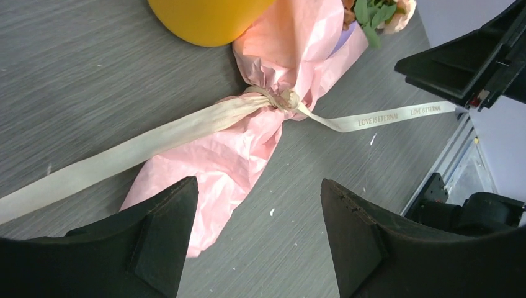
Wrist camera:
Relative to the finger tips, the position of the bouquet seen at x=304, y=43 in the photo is higher.
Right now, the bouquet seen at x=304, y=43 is 19 cm from the gripper tips.
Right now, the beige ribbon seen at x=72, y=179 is 19 cm from the gripper tips.
